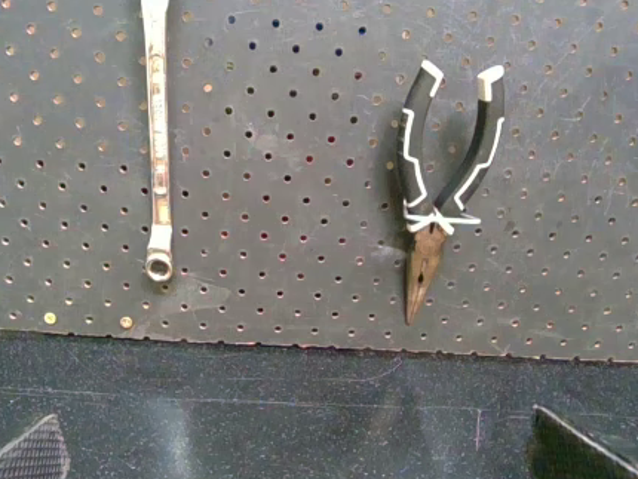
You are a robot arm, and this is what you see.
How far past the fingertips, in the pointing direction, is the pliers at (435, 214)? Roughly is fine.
~205 millimeters
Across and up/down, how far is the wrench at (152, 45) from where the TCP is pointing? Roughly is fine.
Left 90 millimeters and up 63 millimeters
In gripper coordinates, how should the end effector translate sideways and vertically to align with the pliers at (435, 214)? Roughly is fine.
Right 76 millimeters and down 29 millimeters
